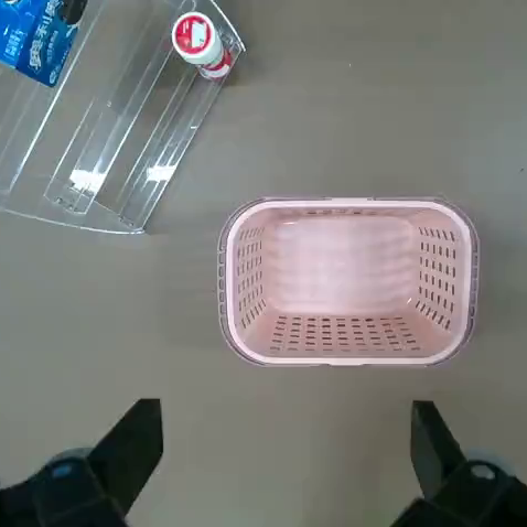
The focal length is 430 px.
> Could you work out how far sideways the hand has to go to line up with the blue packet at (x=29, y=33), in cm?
Left 25.0cm
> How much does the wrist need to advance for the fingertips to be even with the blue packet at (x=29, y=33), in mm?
About 252mm
